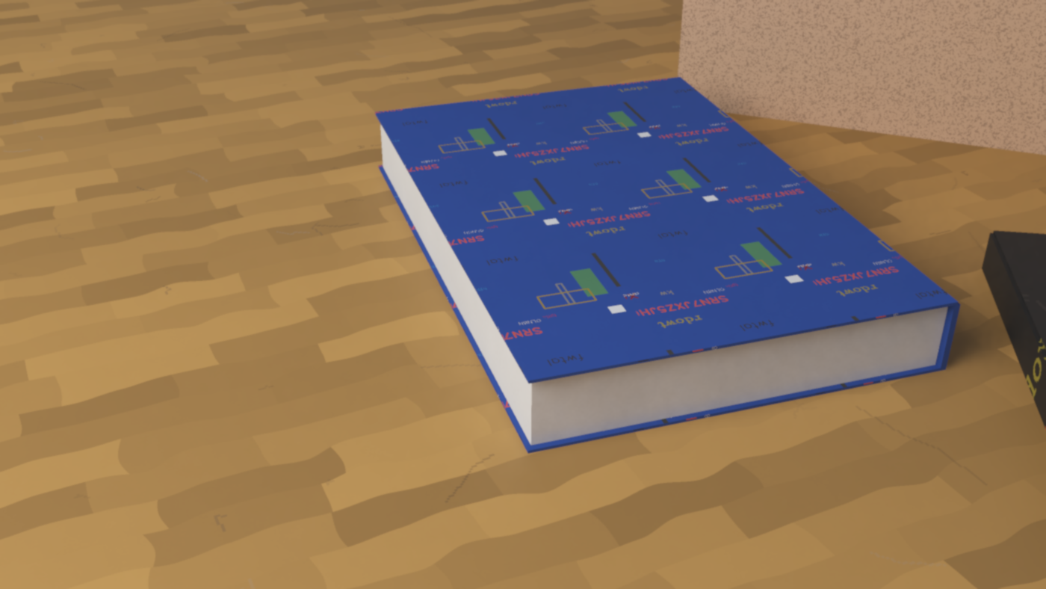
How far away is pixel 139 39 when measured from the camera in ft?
2.00

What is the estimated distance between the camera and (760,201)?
0.40 m

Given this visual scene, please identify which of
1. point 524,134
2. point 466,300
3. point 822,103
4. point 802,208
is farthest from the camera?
point 822,103

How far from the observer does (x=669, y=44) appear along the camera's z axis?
1.986 feet

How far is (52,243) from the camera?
0.42 metres

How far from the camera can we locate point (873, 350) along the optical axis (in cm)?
34.3

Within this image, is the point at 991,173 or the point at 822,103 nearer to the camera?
the point at 991,173

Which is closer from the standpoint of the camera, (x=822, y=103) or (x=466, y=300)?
(x=466, y=300)

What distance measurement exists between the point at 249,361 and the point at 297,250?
0.07m

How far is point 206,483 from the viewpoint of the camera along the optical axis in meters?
0.31

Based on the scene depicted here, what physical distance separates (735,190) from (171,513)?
213mm

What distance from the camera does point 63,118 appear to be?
0.52 m

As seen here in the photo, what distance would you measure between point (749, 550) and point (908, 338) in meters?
0.10

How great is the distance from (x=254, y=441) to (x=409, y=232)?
12.7cm

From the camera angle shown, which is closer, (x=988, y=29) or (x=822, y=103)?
(x=988, y=29)

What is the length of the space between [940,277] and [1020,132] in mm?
124

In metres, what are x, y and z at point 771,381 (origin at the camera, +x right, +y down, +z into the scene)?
(0.071, 0.025, 0.336)

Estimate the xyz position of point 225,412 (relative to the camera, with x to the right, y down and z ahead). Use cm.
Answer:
(-8.4, 3.3, 33.3)

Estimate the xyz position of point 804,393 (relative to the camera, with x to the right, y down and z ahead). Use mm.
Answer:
(81, 29, 341)

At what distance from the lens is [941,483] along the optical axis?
12.14 inches

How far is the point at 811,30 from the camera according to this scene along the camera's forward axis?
0.50 meters

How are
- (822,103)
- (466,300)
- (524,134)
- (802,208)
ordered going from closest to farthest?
(466,300)
(802,208)
(524,134)
(822,103)

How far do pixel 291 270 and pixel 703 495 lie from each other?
17.0cm
